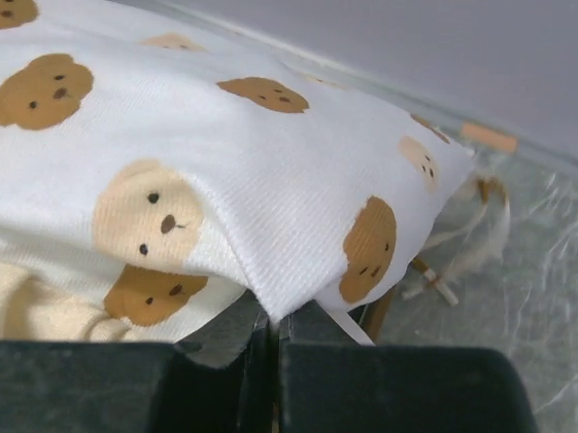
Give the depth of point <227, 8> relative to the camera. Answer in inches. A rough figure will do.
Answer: 23 inches from the camera.
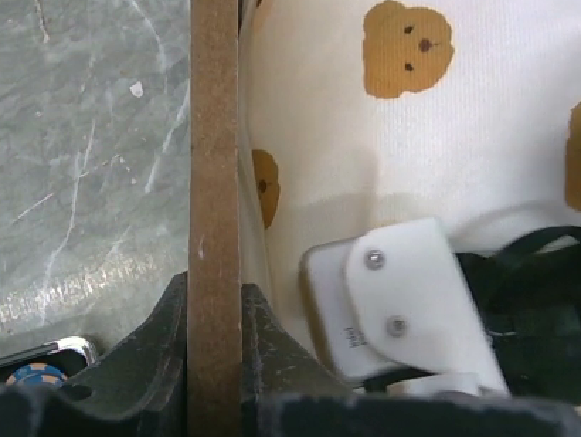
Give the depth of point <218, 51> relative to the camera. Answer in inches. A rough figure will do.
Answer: 4 inches from the camera.
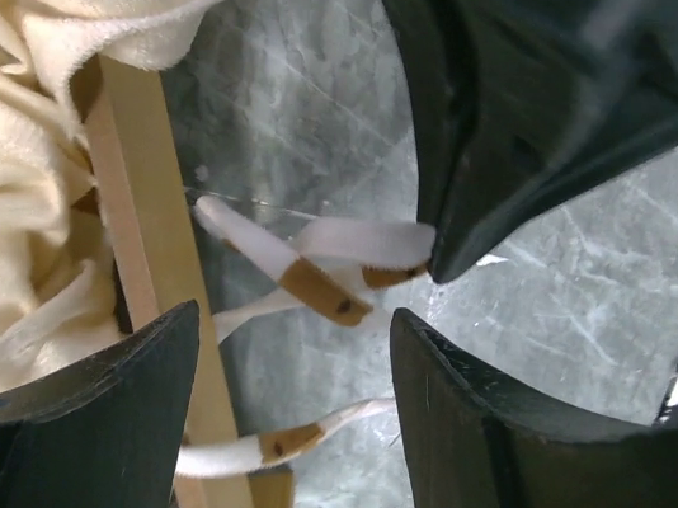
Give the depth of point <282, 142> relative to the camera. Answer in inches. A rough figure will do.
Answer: 9 inches from the camera.
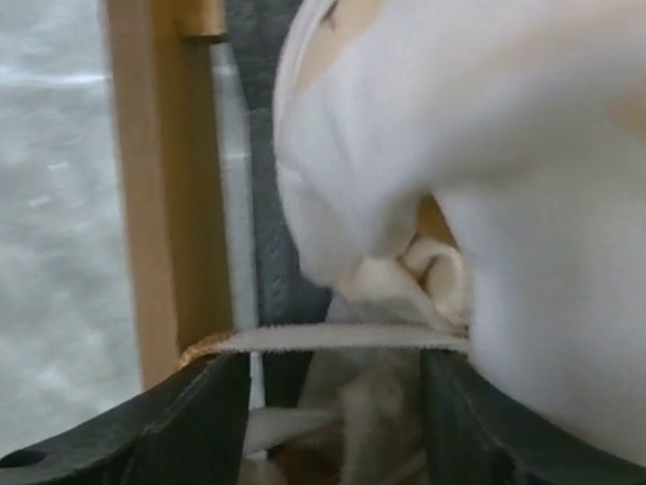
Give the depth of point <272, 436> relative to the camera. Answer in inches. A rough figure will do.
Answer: 6 inches from the camera.
